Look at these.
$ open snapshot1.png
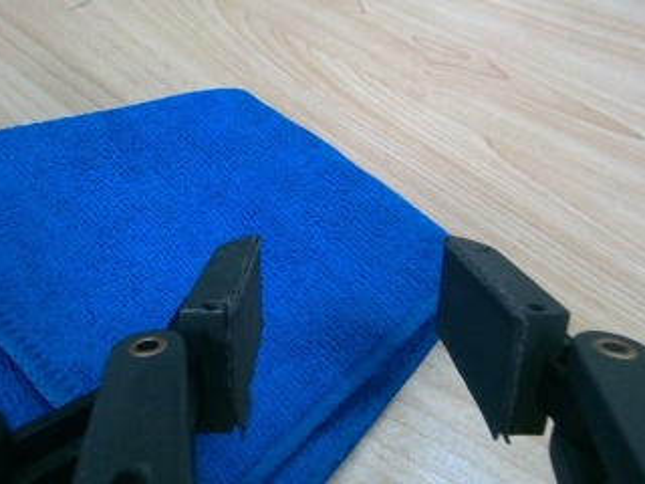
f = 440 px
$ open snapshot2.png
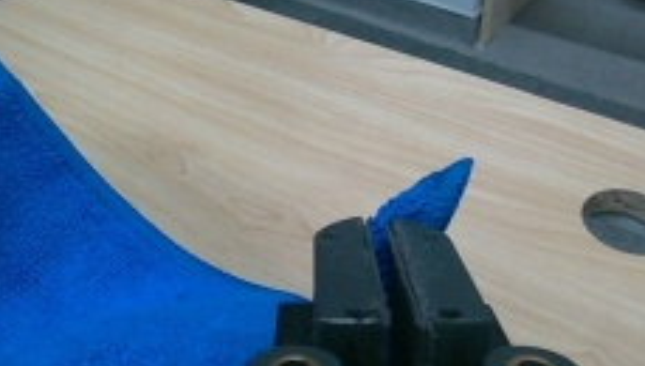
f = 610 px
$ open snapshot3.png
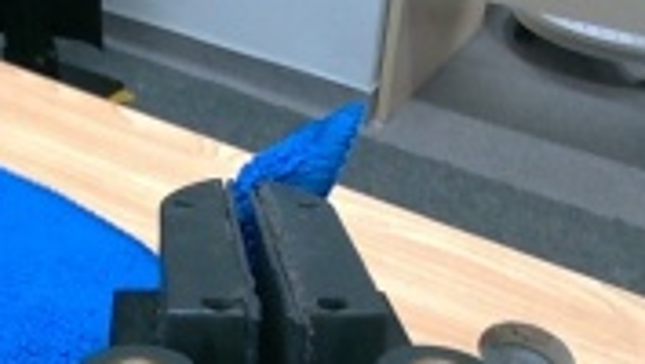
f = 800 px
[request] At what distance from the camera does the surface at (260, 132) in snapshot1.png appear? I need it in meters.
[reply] 0.183 meters
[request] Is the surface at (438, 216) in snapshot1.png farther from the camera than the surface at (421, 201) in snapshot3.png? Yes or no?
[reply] No
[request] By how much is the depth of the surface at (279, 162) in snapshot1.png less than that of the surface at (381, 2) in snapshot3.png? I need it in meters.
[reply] 1.469 meters
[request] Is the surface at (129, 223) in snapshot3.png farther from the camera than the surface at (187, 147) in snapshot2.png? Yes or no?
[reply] Yes
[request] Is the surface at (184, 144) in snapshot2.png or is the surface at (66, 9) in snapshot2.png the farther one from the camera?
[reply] The surface at (66, 9) in snapshot2.png
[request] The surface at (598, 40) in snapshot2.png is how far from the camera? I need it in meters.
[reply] 1.567 meters
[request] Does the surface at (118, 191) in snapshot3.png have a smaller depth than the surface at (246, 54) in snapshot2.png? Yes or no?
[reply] No
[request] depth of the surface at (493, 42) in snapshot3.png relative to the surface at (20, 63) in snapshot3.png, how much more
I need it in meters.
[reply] 0.320 meters
